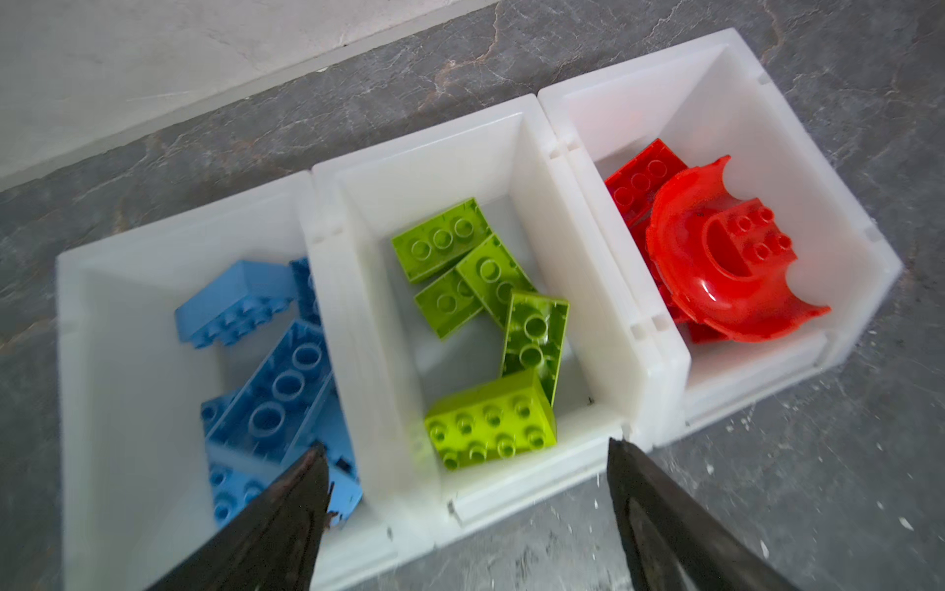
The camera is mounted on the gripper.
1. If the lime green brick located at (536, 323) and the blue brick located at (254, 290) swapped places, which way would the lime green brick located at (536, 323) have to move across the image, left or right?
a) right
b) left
b
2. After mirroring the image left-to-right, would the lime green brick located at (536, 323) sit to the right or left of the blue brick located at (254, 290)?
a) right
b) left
b
